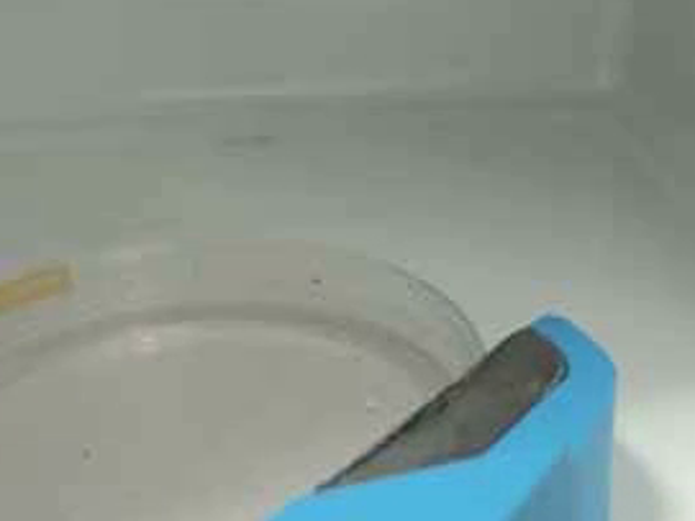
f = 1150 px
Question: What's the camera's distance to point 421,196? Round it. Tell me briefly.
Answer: Looking through the camera, point 421,196 is about 0.31 m away.

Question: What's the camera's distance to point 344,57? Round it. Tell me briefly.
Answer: Looking through the camera, point 344,57 is about 0.37 m away.

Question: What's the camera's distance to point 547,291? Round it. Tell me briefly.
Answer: Looking through the camera, point 547,291 is about 0.26 m away.

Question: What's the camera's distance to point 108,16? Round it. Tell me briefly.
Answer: Looking through the camera, point 108,16 is about 0.36 m away.

